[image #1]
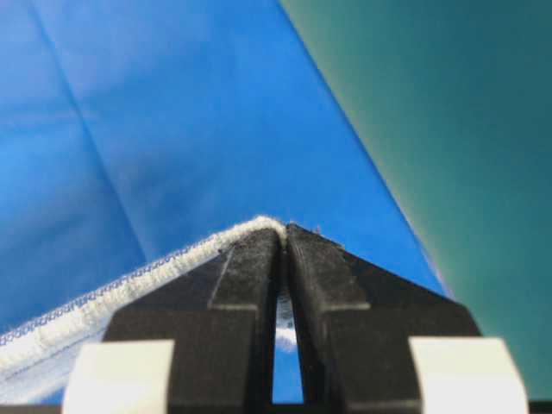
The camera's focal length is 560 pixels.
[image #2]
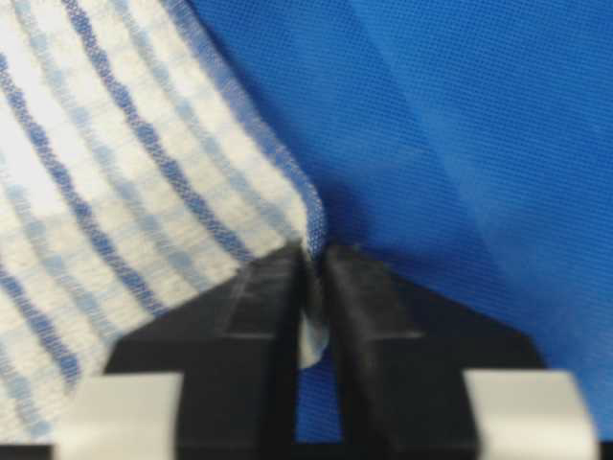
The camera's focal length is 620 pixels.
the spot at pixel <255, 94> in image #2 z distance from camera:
16 centimetres.
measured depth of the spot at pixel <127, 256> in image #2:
16 centimetres.
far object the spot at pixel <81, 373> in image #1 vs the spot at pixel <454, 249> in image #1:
The spot at pixel <454, 249> in image #1.
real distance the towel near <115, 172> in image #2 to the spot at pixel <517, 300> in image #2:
11 centimetres.
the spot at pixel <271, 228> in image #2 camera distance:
16 centimetres.
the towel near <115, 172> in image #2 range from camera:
16 centimetres.
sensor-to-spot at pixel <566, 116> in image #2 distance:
15 centimetres.
